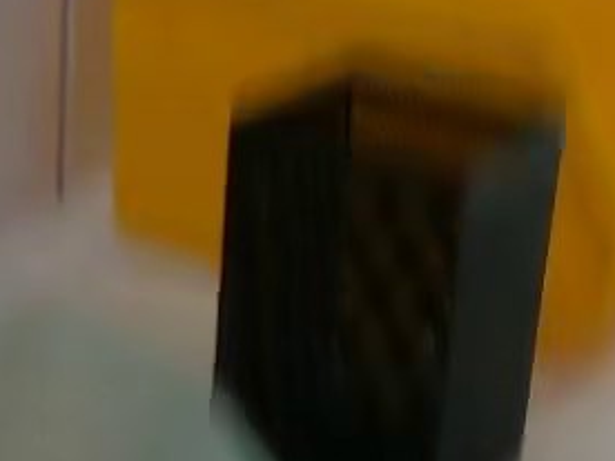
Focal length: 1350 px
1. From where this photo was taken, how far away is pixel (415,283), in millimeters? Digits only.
351
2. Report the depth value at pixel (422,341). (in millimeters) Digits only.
354
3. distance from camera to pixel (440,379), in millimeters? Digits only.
354
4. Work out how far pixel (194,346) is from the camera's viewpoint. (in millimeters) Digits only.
483
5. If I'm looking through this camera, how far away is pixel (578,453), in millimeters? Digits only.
443
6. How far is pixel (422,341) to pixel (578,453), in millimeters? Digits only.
114
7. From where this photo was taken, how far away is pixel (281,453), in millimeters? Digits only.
386
